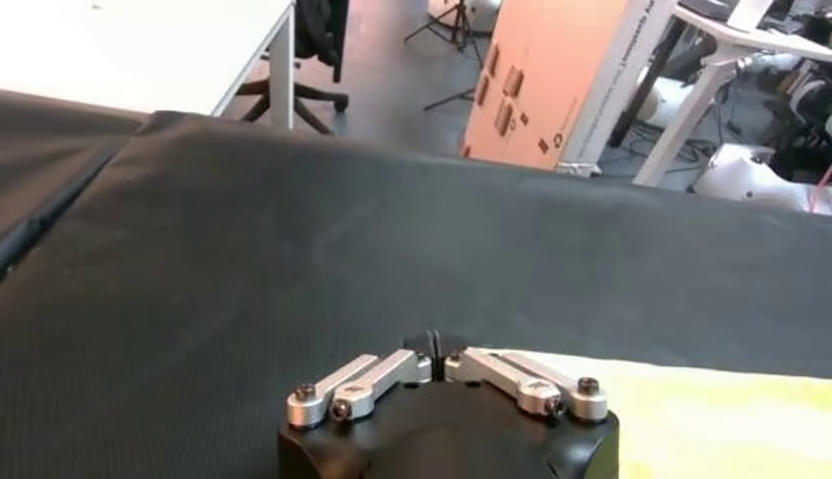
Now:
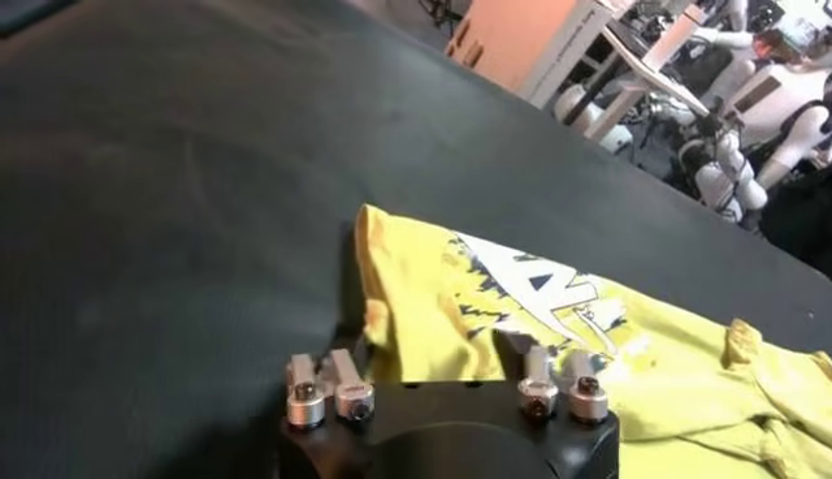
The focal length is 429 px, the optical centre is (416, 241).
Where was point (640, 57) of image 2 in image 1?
[724, 21]
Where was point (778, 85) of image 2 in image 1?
out of view
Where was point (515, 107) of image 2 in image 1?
[634, 210]
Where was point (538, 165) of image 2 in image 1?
[723, 326]
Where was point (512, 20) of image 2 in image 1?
[550, 33]
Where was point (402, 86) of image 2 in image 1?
[464, 280]
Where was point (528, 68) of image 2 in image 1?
[588, 85]
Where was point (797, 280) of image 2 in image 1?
out of view
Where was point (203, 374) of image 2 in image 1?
out of view
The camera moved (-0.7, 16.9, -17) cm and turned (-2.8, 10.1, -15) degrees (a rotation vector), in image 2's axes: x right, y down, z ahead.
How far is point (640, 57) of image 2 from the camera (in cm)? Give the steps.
Match in image 1: (724, 21)
Lens distortion: small
Without the rotation = (724, 21) rotated by (2.8, -10.1, 15) degrees = (670, 91)
Parallax in y = 91 - 57 = 34 px
Pixels from centre = 91 - 241 = -150 px
Depth = (focal length * move down - pixels from centre * move ahead) / parallax = (429 * 16.9 - (-150) * (-17)) / 34 = (7250.1 - 2550) / 34 = 4700.1 / 34 = 138.2 cm
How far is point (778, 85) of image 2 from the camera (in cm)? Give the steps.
Match in image 1: out of view, so can't triangulate
Depth by eye ≈ 174.8 cm
